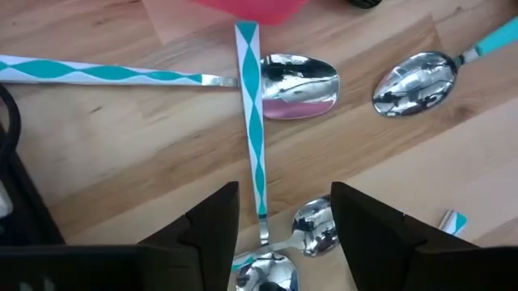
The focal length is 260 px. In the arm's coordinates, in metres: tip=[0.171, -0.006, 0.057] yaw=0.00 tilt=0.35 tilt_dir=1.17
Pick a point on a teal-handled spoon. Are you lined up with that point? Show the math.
Teal-handled spoon: pixel (252, 121)
Spot straight below the gripper: (265, 175)
Gap right in the image ~ -0.008 m
Gap up in the image ~ 0.034 m
Image right, in the arm's axes = (cos(yaw), sin(yaw)) = (cos(0.00), sin(0.00)) = (1.000, 0.000)
Image up, in the arm's axes = (-sin(yaw), cos(yaw)) = (0.000, 1.000)
Move = gap right * image right + gap up * image up = -0.008 * (1.000, 0.000) + 0.034 * (0.000, 1.000) = (-0.008, 0.034) m
Goal = tip + move = (0.171, -0.006) + (-0.008, 0.034) = (0.163, 0.028) m
Length of the move = sqrt((-0.008)**2 + 0.034**2) = 0.035 m
Lined up (within 0.02 m)? 0.035 >= 0.02, so no
